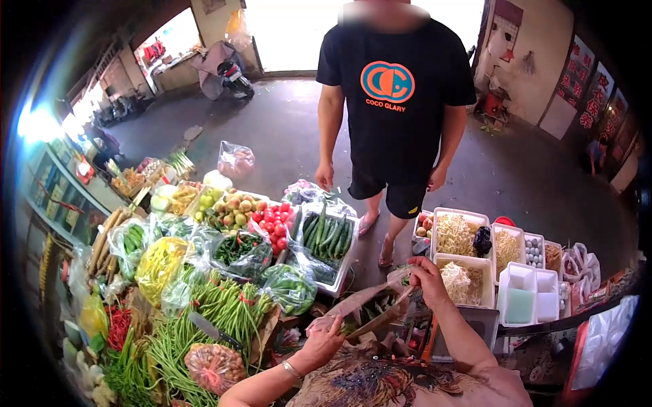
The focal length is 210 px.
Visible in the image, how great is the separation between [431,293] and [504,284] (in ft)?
2.363

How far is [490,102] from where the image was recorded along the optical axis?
200.7 cm

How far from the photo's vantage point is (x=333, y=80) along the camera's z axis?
2.087ft

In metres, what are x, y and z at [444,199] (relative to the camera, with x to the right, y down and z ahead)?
(0.999, -0.044, 1.709)

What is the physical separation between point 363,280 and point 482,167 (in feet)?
5.752

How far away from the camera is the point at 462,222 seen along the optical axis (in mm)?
1007

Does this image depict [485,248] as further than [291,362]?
Yes

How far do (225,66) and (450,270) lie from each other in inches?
150.03

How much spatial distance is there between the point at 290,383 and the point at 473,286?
1020 mm

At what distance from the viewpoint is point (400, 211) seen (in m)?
1.050

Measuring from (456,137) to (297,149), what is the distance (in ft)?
5.449

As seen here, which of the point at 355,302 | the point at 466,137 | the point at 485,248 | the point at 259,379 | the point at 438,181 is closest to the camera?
the point at 259,379

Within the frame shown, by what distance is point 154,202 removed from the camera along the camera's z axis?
1364mm

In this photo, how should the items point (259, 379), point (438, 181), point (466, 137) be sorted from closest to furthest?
point (259, 379), point (438, 181), point (466, 137)

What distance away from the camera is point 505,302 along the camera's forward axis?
0.655m

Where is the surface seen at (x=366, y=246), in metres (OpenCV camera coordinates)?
(0.248, 0.326, 1.575)

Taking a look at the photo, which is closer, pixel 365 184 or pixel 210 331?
pixel 210 331

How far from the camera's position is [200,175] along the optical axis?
2095 mm

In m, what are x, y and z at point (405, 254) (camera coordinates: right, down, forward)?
(0.556, 0.391, 1.521)

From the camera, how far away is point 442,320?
14.18 inches

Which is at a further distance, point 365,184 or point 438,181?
point 365,184

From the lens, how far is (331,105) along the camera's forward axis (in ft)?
2.381

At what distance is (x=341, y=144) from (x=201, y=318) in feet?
5.439
